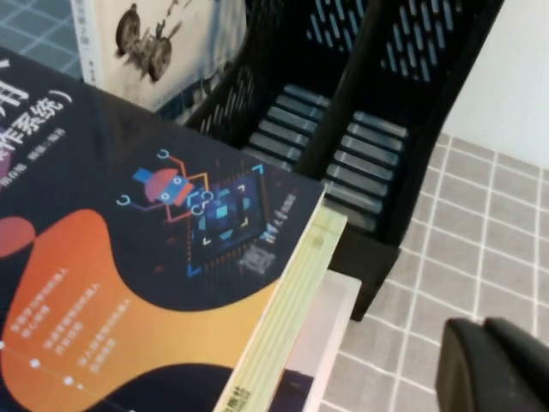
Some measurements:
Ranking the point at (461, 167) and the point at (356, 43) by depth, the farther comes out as the point at (461, 167).
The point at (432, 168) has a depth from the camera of 21.3 inches.
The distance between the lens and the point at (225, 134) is 18.4 inches.
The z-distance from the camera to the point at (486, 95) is 21.0 inches.
